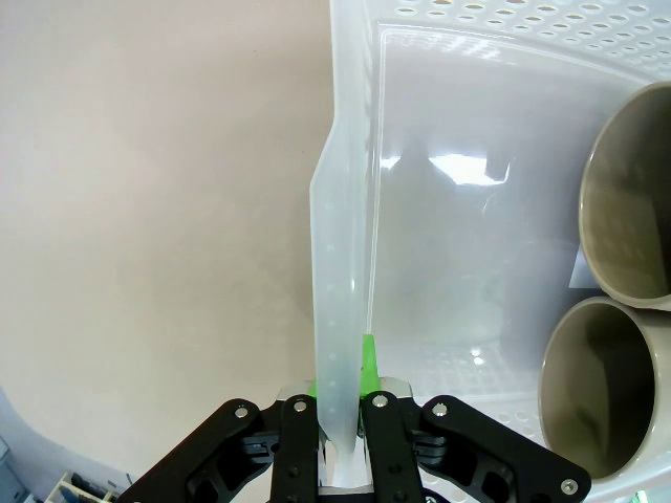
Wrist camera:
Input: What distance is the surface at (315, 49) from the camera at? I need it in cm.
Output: ~15.4 centimeters
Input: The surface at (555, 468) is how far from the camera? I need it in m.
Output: ~0.069 meters
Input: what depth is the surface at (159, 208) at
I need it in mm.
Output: ~192 millimeters
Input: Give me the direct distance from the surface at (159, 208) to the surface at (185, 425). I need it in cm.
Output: ~17.4 centimeters
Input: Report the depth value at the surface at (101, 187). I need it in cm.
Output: ~19.2 centimeters
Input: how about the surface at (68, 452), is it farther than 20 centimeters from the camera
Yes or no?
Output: yes
